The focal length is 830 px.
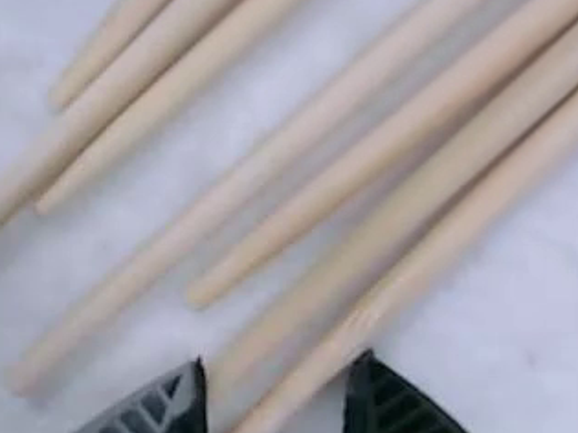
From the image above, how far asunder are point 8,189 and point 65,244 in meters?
0.014

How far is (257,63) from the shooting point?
0.138 meters

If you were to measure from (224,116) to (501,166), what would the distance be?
46 millimetres

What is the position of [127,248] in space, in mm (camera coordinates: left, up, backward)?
(29, -6, -148)

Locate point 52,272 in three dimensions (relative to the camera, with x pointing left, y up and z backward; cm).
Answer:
(4.4, -1.0, -15.2)

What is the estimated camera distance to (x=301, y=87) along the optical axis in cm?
13.6

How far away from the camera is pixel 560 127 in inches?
4.90

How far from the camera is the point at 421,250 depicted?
13.1 centimetres

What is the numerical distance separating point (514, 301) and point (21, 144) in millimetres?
91

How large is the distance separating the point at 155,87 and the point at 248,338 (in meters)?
0.045

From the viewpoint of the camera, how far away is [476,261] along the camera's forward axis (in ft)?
0.443

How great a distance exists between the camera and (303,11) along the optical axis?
0.135 meters

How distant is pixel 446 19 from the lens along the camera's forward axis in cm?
12.6

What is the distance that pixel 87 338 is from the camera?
149 mm

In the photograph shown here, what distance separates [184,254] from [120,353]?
2.5 centimetres

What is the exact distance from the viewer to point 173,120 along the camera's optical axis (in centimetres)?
14.2

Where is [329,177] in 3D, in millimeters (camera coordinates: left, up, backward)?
(-6, 6, -132)

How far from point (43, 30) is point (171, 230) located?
0.042 metres
